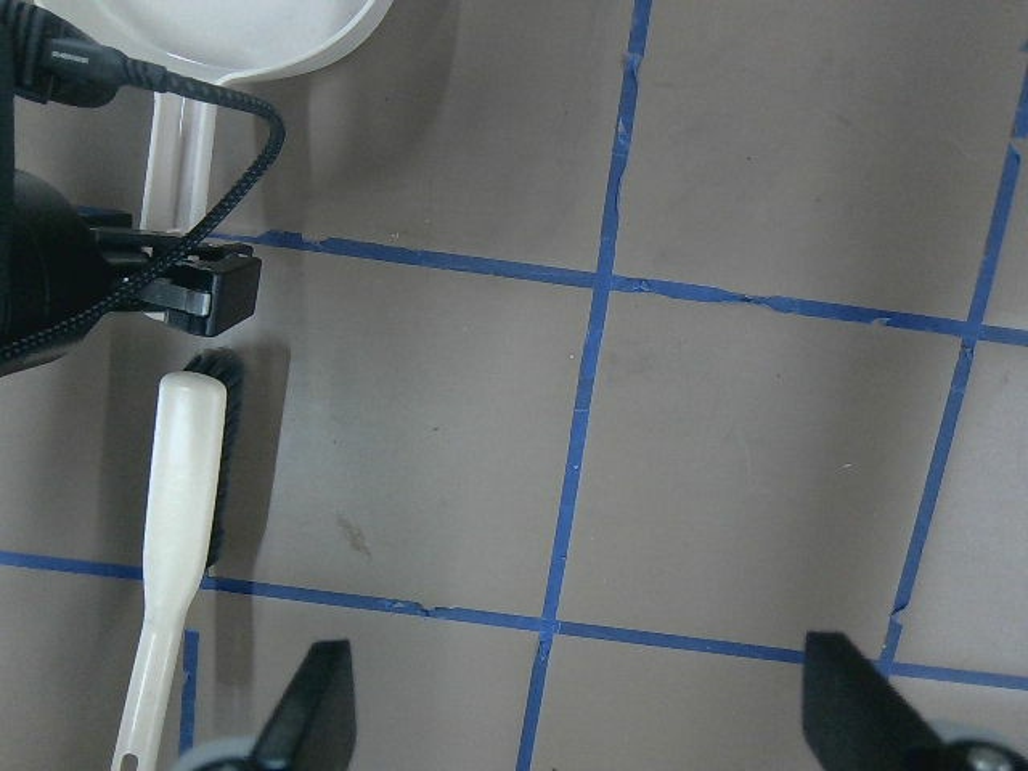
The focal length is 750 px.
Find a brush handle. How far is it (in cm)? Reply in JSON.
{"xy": [190, 402], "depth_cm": 42.9}
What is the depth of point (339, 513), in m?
0.504
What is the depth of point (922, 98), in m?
0.448
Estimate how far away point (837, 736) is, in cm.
13.0
